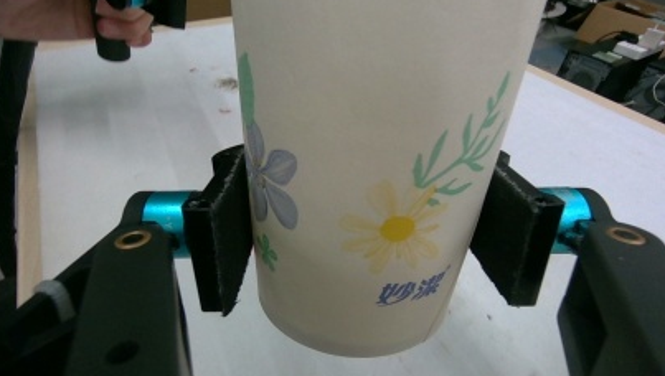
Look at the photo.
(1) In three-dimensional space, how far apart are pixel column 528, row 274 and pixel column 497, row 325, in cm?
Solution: around 13.2 cm
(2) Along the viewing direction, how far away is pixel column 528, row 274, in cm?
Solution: around 7.8 cm
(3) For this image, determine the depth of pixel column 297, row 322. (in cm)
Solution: around 8.8 cm
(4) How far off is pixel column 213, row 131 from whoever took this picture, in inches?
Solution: around 12.0 in
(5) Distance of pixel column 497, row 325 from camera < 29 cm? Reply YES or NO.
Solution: YES
